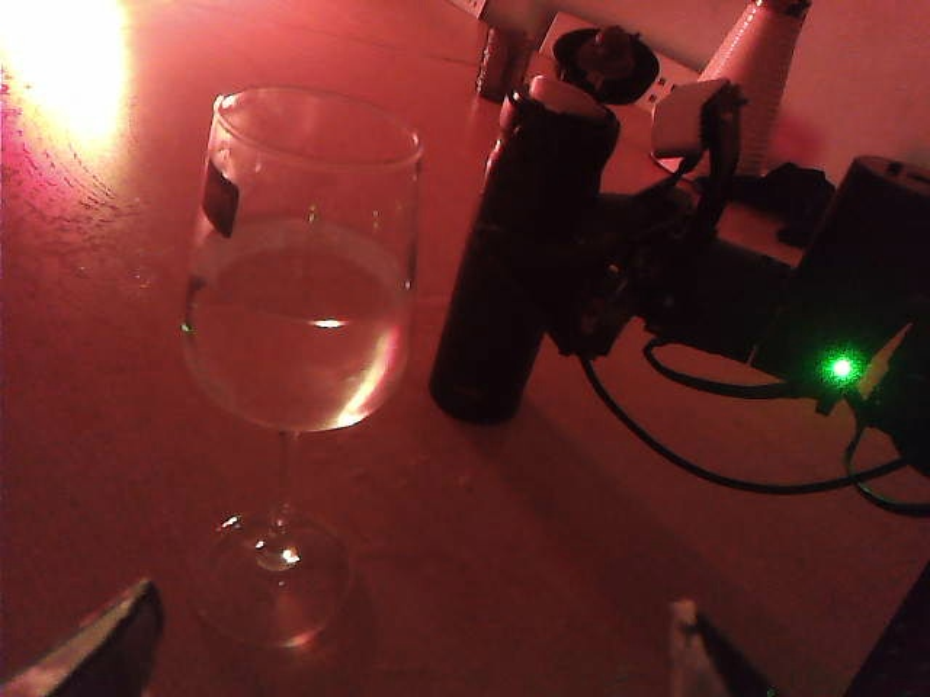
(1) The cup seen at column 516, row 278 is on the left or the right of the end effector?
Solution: Right.
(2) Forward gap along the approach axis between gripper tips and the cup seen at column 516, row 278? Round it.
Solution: About 28 cm, forward only.
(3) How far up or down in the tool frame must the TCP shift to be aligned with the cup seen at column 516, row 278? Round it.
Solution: The gripper should go 7 cm down.
